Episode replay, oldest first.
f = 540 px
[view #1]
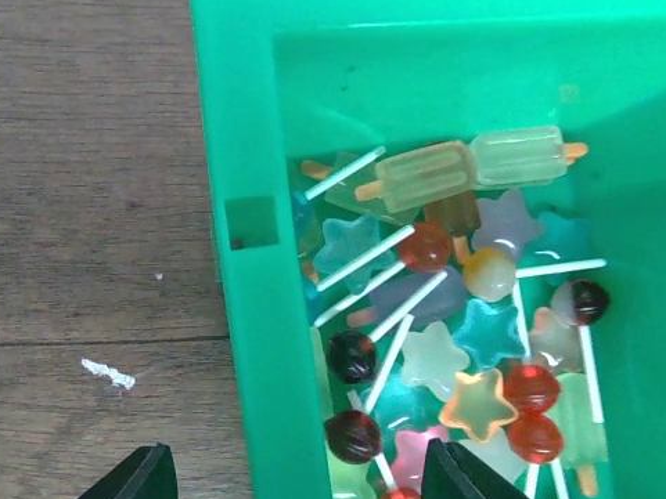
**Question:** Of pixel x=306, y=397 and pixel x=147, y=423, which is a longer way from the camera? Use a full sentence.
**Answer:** In terms of distance to the camera, between pixel x=306, y=397 and pixel x=147, y=423 the larger belongs to pixel x=147, y=423.

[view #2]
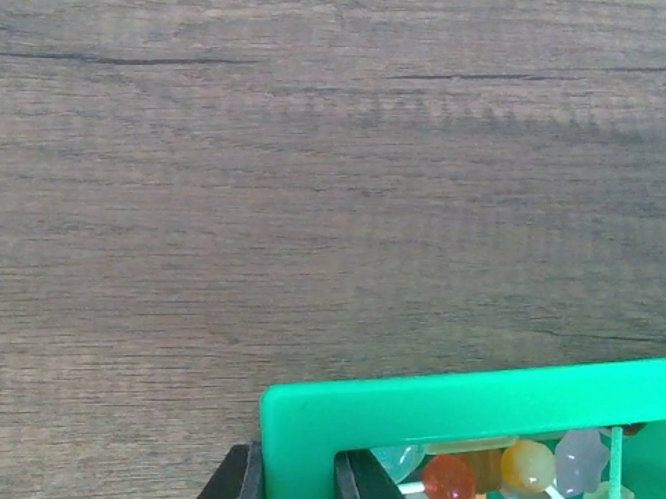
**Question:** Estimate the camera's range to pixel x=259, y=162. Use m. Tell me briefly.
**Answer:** The range from the camera to pixel x=259, y=162 is 0.167 m.

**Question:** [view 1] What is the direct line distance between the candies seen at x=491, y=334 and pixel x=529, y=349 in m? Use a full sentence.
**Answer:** The Euclidean distance from the candies seen at x=491, y=334 to pixel x=529, y=349 measures 0.012 m.

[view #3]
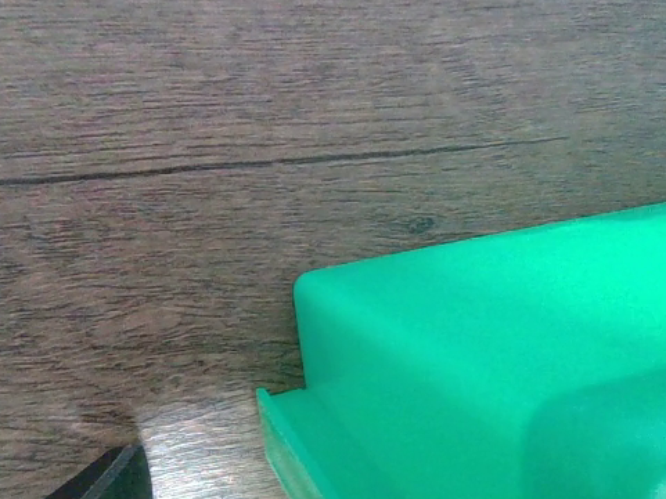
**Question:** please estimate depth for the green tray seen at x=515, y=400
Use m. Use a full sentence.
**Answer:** The green tray seen at x=515, y=400 has a depth from the camera of 0.051 m.

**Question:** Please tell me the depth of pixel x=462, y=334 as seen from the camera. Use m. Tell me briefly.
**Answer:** The z-distance from the camera to pixel x=462, y=334 is 0.065 m.

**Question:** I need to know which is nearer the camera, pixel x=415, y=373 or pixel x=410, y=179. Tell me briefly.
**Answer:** Depth-wise, of pixel x=415, y=373 and pixel x=410, y=179, the nearer is pixel x=415, y=373.

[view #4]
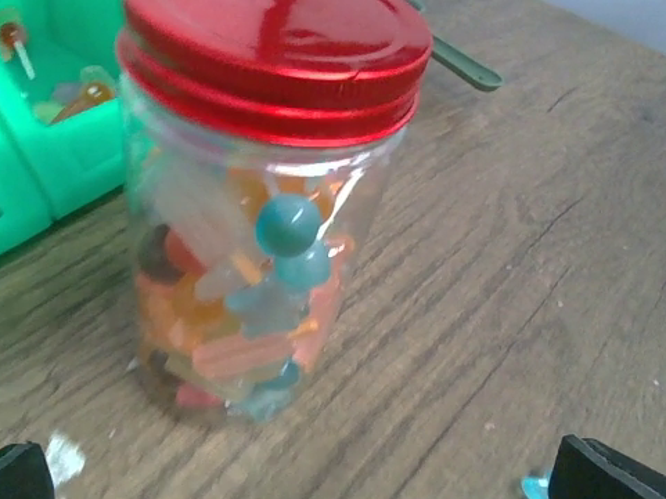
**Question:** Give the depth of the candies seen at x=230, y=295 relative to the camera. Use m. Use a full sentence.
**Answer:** The candies seen at x=230, y=295 appear at a camera distance of 0.129 m.

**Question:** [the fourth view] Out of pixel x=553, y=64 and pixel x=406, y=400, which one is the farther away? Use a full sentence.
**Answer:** Between pixel x=553, y=64 and pixel x=406, y=400, the more distant from the lens is pixel x=553, y=64.

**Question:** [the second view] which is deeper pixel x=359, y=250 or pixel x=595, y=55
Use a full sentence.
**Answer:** Of pixel x=359, y=250 and pixel x=595, y=55, the more remote from the camera is pixel x=595, y=55.

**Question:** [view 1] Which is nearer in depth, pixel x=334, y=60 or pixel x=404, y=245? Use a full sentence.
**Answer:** Of pixel x=334, y=60 and pixel x=404, y=245, the lower depth value goes to pixel x=334, y=60.

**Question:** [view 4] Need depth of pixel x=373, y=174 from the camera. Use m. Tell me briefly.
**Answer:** Looking through the camera, pixel x=373, y=174 is about 0.118 m away.

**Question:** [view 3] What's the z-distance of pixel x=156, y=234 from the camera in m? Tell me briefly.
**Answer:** Measured from the camera, pixel x=156, y=234 is 0.089 m away.

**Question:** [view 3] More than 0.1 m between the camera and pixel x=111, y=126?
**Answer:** Nope.

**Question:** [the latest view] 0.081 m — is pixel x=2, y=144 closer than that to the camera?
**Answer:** Nope.

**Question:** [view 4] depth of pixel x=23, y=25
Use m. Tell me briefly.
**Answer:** Pixel x=23, y=25 is at a depth of 0.309 m.

